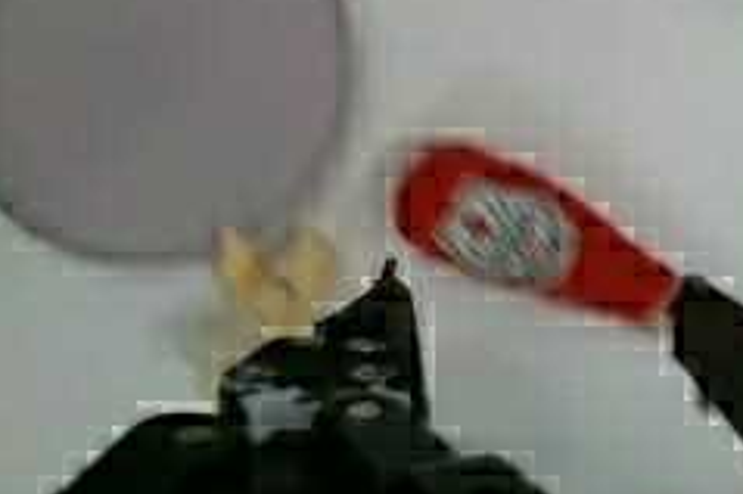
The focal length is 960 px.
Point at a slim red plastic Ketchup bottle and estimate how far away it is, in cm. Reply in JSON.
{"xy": [486, 215], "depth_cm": 56.5}
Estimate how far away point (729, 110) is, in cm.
59.8
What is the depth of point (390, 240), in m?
0.582
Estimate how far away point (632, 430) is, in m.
0.589
